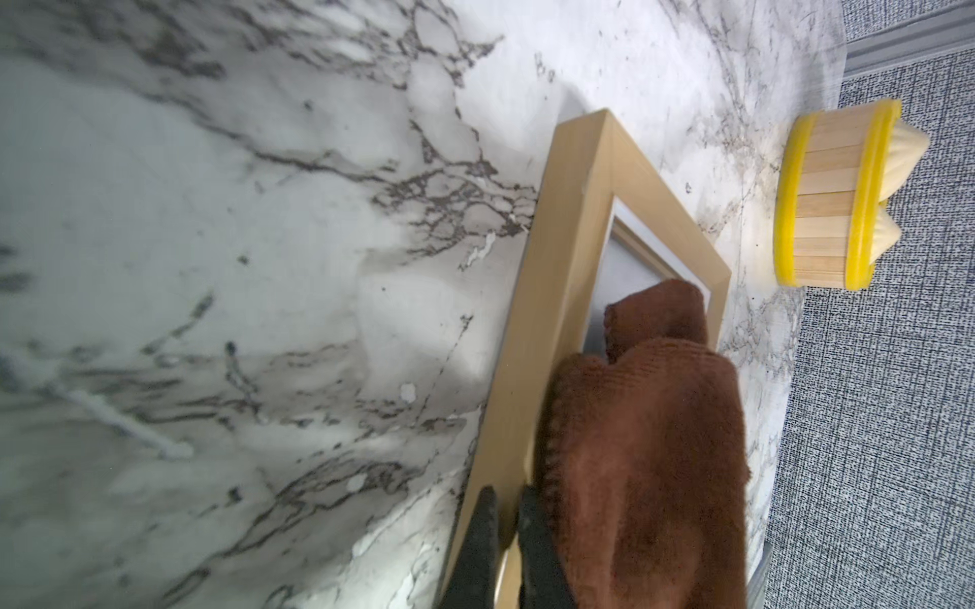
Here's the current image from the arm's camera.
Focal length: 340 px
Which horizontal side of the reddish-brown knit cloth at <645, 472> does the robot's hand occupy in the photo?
left

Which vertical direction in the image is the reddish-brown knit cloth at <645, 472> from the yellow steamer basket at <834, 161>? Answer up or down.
down

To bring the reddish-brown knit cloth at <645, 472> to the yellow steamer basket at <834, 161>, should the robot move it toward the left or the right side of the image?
right

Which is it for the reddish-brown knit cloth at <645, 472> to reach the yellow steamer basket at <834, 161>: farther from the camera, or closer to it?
farther

